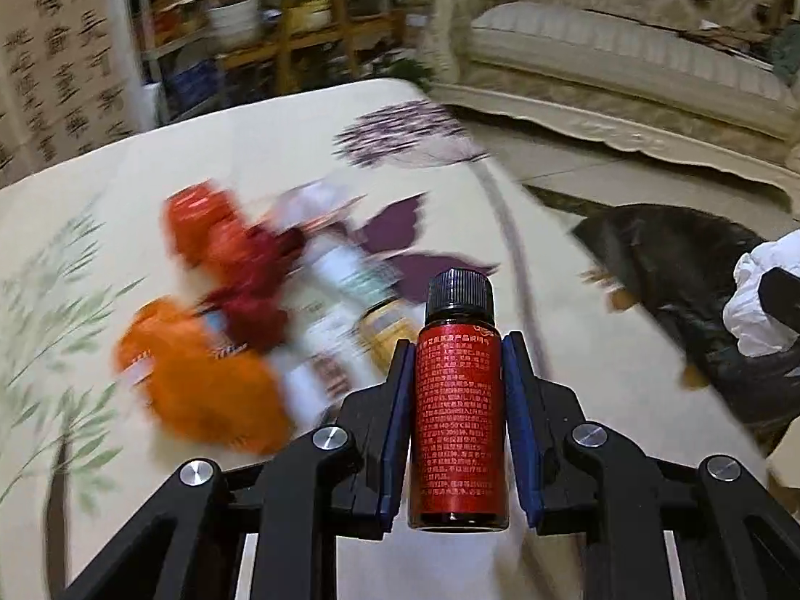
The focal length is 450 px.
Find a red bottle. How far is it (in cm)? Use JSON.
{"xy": [459, 408], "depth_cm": 9.4}
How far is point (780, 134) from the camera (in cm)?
125.1
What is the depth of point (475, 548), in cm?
13.1
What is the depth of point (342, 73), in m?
1.328
